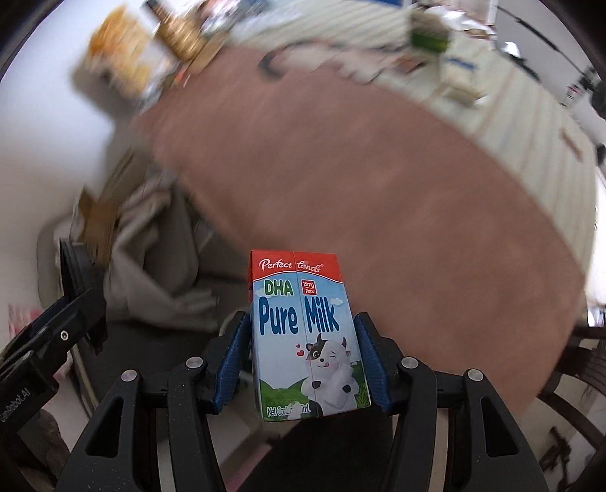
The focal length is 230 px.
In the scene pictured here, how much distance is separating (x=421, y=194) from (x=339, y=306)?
181 mm

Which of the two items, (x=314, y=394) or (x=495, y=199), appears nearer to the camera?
(x=314, y=394)

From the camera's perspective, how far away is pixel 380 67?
0.26 metres

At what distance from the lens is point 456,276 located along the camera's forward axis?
195 mm

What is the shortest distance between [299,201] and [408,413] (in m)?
0.22

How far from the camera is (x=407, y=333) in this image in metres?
0.20

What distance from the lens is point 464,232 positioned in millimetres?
199

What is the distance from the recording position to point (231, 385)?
0.07m

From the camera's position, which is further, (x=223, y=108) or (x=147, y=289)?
(x=147, y=289)

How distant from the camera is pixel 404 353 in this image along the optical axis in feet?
0.65

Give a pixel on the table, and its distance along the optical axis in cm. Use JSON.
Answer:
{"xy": [378, 170], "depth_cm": 23.1}

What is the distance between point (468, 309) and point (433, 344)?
5.2 centimetres

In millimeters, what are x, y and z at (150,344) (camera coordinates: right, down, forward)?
(-482, 286, 585)

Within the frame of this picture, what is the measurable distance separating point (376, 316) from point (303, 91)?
31.2cm

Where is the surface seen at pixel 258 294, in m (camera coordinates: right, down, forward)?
(-0.018, 0.017, 0.095)

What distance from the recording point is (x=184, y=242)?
60.8 centimetres

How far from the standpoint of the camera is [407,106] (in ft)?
0.78

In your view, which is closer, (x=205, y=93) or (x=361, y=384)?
(x=361, y=384)

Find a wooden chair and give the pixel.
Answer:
[586, 365]
